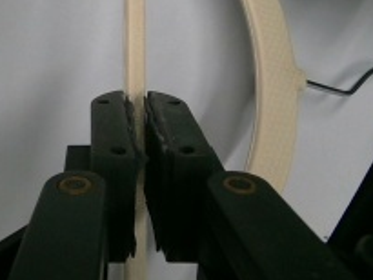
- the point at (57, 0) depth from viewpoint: 0.137m
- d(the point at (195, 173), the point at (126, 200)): 0.015m
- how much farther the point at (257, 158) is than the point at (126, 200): 0.039m
